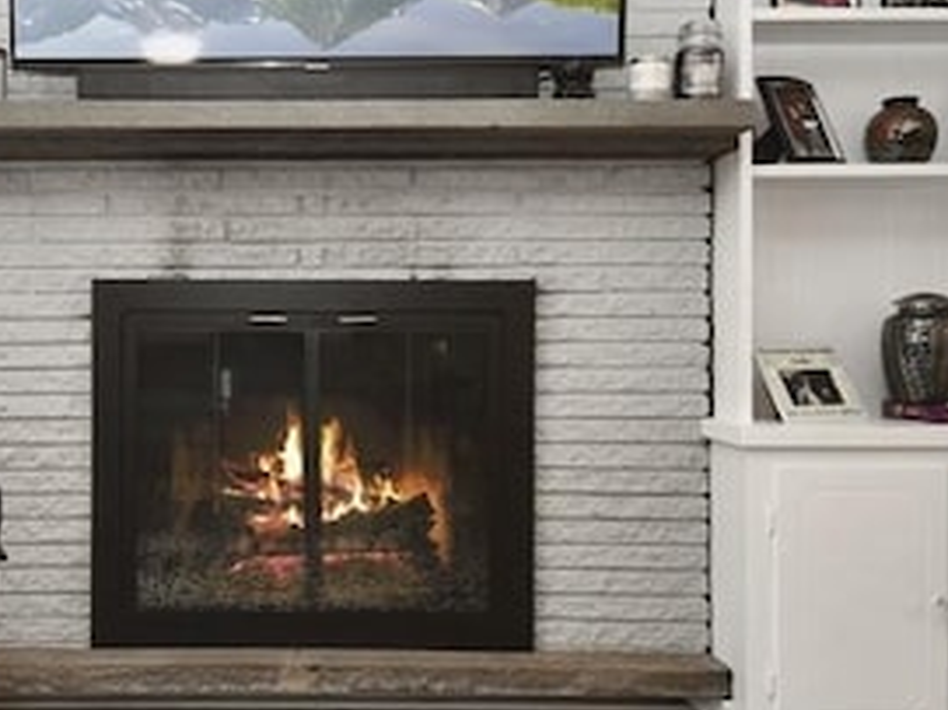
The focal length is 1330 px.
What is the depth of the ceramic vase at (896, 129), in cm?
303.5
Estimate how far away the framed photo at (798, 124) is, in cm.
301.4
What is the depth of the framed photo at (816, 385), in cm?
302.1
